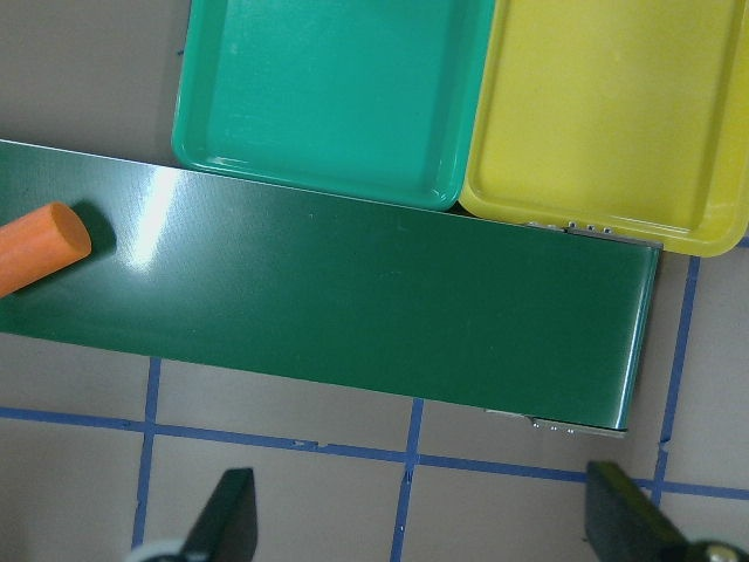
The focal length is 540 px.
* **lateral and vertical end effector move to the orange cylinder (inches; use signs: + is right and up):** (-10, 2)
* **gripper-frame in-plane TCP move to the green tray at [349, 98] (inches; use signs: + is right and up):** (-1, 7)
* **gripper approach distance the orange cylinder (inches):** 10
